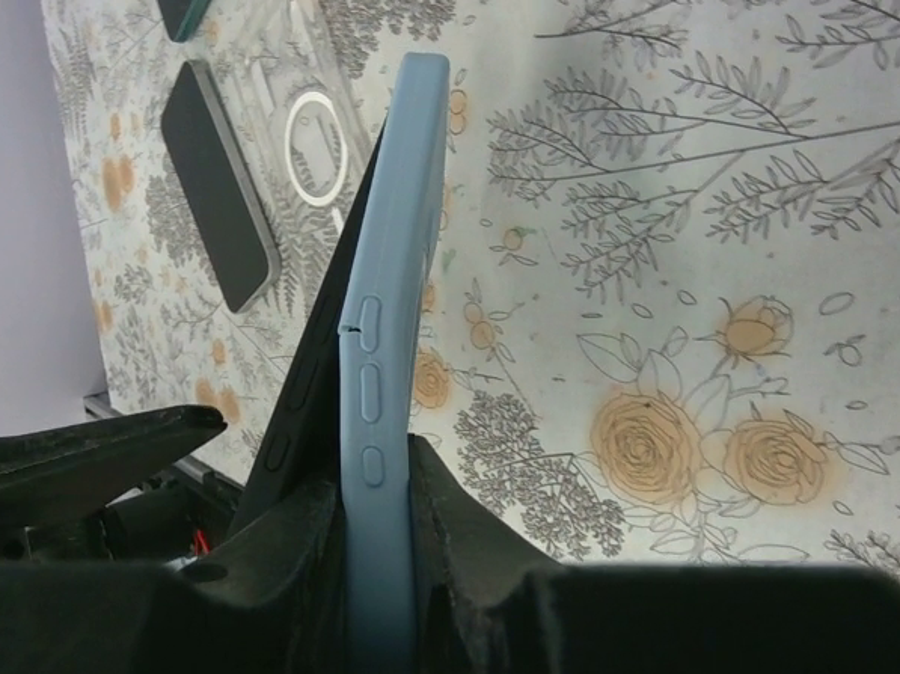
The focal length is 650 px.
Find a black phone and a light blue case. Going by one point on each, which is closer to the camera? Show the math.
Black phone: at (216, 181), depth ≈ 39.5 cm
Light blue case: at (403, 210), depth ≈ 13.9 cm
Depths: 13.9 < 39.5
Closer to the camera: light blue case
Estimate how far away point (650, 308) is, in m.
0.209
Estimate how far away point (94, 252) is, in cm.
64.2
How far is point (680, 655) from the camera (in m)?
0.031
